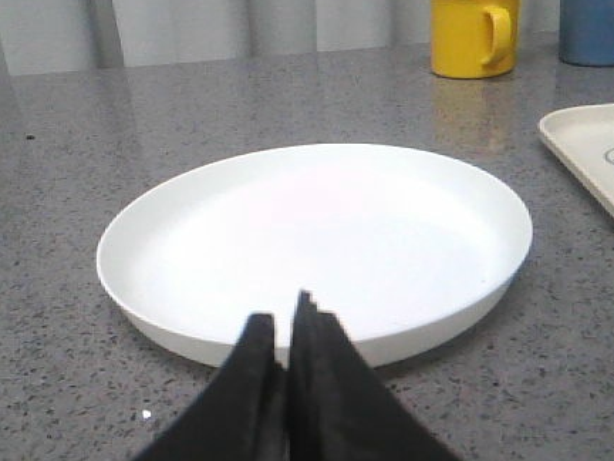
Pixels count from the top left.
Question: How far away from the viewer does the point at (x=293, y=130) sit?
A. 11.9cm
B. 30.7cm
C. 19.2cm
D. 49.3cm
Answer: D.

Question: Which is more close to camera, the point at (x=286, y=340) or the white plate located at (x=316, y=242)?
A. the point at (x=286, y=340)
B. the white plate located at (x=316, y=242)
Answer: A.

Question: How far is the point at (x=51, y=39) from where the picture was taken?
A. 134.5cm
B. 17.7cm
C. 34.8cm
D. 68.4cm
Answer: D.

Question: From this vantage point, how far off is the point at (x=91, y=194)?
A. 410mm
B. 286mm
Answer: A.

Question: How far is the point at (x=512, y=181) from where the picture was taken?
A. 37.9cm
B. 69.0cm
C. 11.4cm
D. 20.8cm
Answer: A.

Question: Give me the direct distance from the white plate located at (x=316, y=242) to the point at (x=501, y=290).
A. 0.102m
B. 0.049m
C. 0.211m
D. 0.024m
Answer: A.

